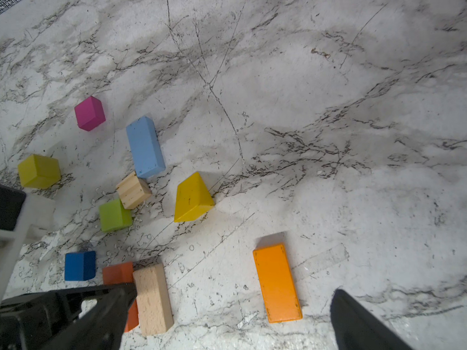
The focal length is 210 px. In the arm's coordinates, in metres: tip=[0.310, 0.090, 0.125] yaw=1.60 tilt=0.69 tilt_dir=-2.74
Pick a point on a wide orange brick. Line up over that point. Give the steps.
Wide orange brick: at (278, 283)
Going straight down, the gripper lands at: (259, 261)
Error right in the picture ≈ 0.016 m
Error up in the picture ≈ -0.015 m
Picture right, in the arm's axes = (cos(yaw), sin(yaw)) = (cos(1.60), sin(1.60)) = (-0.029, 1.000)
Picture up, in the arm's axes = (-sin(yaw), cos(yaw)) = (-1.000, -0.029)
Move = error right · picture right + error up · picture up = 0.016 · (-0.029, 1.000) + (-0.015) · (-1.000, -0.029) = (0.015, 0.016) m
New position = tip + move = (0.310, 0.090) + (0.015, 0.016) = (0.325, 0.106) m
Length of the move = √(0.015² + 0.016²) = 0.022 m
Lined up before moving (within 0.02 m)? 0.022 ≥ 0.02, so no
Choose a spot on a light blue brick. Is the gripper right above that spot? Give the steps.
Light blue brick: at (145, 147)
Going straight down, the gripper lands at: (259, 261)
Error right in the picture ≈ -0.124 m
Error up in the picture ≈ 0.110 m
Picture right, in the arm's axes = (cos(yaw), sin(yaw)) = (cos(1.60), sin(1.60)) = (-0.029, 1.000)
Picture up, in the arm's axes = (-sin(yaw), cos(yaw)) = (-1.000, -0.029)
Move = error right · picture right + error up · picture up = -0.124 · (-0.029, 1.000) + 0.110 · (-1.000, -0.029) = (-0.106, -0.127) m
New position = tip + move = (0.310, 0.090) + (-0.106, -0.127) = (0.204, -0.037) m
Length of the move = √((-0.106)² + (-0.127)²) = 0.165 m
Lined up (within 0.02 m)? 0.165 ≥ 0.02, so no
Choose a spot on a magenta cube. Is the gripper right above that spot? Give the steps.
Magenta cube: at (89, 113)
Going straight down, the gripper lands at: (259, 261)
Error right in the picture ≈ -0.207 m
Error up in the picture ≈ 0.159 m
Picture right, in the arm's axes = (cos(yaw), sin(yaw)) = (cos(1.60), sin(1.60)) = (-0.029, 1.000)
Picture up, in the arm's axes = (-sin(yaw), cos(yaw)) = (-1.000, -0.029)
Move = error right · picture right + error up · picture up = -0.207 · (-0.029, 1.000) + 0.159 · (-1.000, -0.029) = (-0.153, -0.212) m
New position = tip + move = (0.310, 0.090) + (-0.153, -0.212) = (0.157, -0.122) m
Length of the move = √((-0.153)² + (-0.212)²) = 0.261 m
Lined up (within 0.02 m)? 0.261 ≥ 0.02, so no
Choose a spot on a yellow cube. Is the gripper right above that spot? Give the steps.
Yellow cube: at (38, 171)
Going straight down, the gripper lands at: (259, 261)
Error right in the picture ≈ -0.269 m
Error up in the picture ≈ 0.091 m
Picture right, in the arm's axes = (cos(yaw), sin(yaw)) = (cos(1.60), sin(1.60)) = (-0.029, 1.000)
Picture up, in the arm's axes = (-sin(yaw), cos(yaw)) = (-1.000, -0.029)
Move = error right · picture right + error up · picture up = -0.269 · (-0.029, 1.000) + 0.091 · (-1.000, -0.029) = (-0.083, -0.272) m
New position = tip + move = (0.310, 0.090) + (-0.083, -0.272) = (0.227, -0.182) m
Length of the move = √((-0.083)² + (-0.272)²) = 0.284 m
Lined up (within 0.02 m)? 0.284 ≥ 0.02, so no
